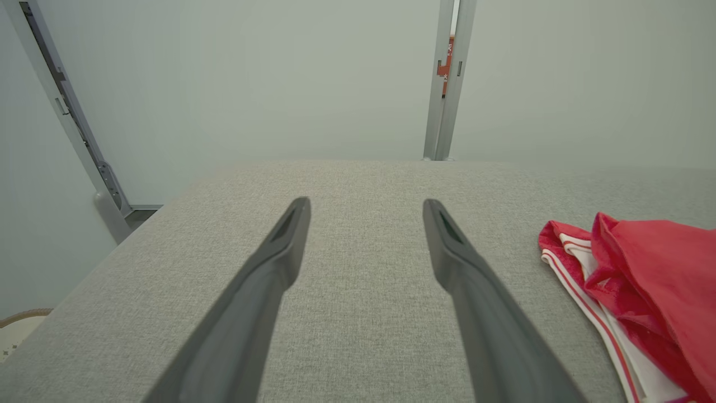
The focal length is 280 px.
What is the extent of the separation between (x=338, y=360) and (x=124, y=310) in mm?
190

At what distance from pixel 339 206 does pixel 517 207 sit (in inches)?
8.73

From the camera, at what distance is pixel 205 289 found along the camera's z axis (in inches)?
9.59

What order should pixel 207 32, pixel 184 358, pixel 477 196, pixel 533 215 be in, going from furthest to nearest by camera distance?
pixel 207 32 → pixel 477 196 → pixel 533 215 → pixel 184 358

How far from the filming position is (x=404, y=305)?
0.734 ft

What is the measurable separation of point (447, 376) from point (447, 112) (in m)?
0.68

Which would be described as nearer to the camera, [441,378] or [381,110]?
[441,378]

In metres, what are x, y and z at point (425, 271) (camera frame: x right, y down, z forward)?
(0.063, 0.073, 0.253)

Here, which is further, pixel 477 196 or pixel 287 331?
pixel 477 196

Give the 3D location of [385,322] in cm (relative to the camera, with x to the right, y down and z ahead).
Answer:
(2.1, 10.1, 21.3)

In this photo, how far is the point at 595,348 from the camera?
19.1 centimetres

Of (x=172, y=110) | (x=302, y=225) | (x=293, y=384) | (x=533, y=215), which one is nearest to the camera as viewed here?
(x=302, y=225)

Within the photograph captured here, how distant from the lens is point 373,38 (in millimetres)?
650

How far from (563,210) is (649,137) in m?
0.76

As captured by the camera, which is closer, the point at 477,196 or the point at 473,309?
the point at 473,309

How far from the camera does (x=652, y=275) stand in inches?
8.05

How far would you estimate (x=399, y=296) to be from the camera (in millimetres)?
231

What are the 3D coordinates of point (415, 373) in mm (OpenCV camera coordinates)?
(40, 123, 183)

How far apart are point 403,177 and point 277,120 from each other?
1.582 ft

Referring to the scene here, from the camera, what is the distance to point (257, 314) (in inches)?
2.56

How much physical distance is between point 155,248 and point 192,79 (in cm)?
57.9

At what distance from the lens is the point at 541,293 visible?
0.752 ft

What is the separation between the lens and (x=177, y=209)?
1.215ft
